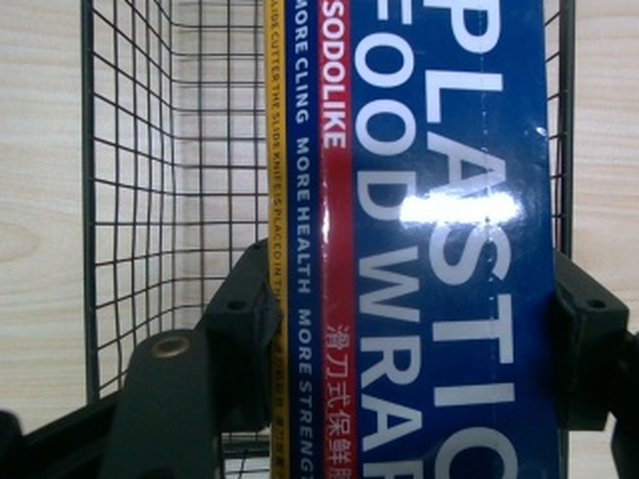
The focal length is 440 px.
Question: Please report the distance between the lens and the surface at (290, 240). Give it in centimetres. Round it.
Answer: That's 7 centimetres.

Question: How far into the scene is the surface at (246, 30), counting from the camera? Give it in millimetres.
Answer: I'd say 208 millimetres.

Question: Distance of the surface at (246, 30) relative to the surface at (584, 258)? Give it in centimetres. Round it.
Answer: About 20 centimetres.

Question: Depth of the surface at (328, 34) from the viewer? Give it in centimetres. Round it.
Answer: 7 centimetres.

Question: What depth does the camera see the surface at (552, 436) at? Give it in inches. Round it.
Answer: 3 inches or so.

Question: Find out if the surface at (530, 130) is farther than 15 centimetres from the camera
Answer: no

